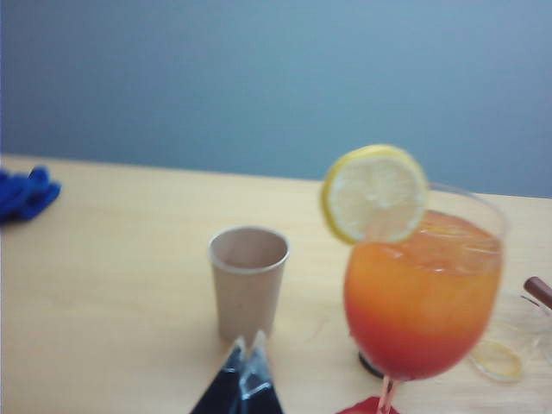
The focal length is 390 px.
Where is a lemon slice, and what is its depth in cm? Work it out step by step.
Location: (375, 194)
Opposite edges: (320, 196), (428, 190)
Size in pixels = sqrt((428 - 320)^2 + (196 - 190)^2) = 108 px
Real size ≈ 5.4 cm
Depth = focal length * real size / size in pixels = 390 * 5.4 / 108 = 19.5 cm
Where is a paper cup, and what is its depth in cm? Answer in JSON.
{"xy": [248, 279], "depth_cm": 32.5}
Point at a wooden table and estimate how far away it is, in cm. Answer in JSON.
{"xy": [112, 285], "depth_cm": 43.8}
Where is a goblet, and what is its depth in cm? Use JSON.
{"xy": [423, 292], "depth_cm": 17.8}
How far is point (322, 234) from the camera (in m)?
0.570
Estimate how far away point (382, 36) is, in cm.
63.3
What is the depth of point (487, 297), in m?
0.186
